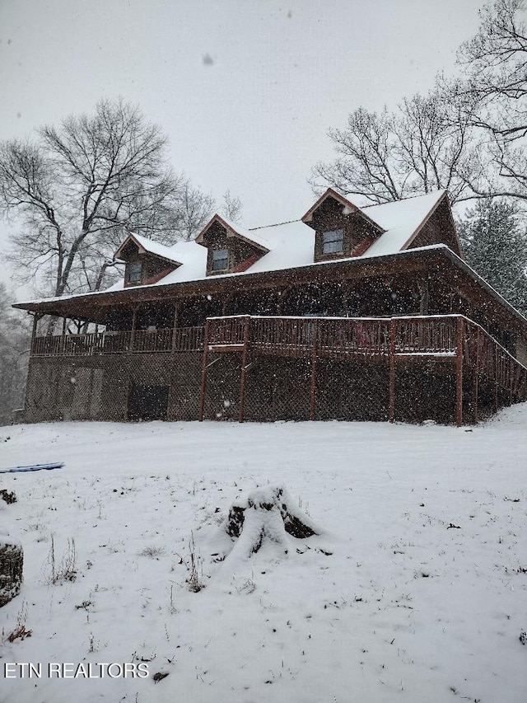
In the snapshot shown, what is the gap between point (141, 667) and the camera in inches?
140

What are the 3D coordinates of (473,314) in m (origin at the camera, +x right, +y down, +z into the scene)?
(8.51, -1.50, 19.70)

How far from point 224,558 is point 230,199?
4040 centimetres

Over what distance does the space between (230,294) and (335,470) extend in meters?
12.5

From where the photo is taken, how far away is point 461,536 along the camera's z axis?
17.7ft

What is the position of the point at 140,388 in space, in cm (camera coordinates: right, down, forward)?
(-554, 167, 2192)

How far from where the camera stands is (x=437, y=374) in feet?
50.0

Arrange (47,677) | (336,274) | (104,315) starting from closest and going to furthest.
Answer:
(47,677) < (336,274) < (104,315)

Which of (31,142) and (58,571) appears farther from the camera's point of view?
(31,142)

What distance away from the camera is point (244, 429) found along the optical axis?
13344 mm

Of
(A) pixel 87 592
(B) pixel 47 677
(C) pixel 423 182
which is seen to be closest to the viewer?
(B) pixel 47 677

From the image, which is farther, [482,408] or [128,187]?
[128,187]

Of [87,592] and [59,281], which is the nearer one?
[87,592]

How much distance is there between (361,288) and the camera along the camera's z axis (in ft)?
58.6

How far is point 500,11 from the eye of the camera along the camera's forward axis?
69.1 ft

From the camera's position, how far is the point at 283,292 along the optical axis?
1795cm

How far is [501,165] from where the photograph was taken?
25.0 meters

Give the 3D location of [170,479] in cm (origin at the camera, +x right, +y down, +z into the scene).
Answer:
(-159, 218, 830)

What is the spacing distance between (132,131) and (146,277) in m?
15.5

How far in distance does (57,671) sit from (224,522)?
98.3 inches

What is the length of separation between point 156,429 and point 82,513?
8826 mm

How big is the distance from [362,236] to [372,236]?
0.39 meters

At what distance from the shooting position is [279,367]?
668 inches
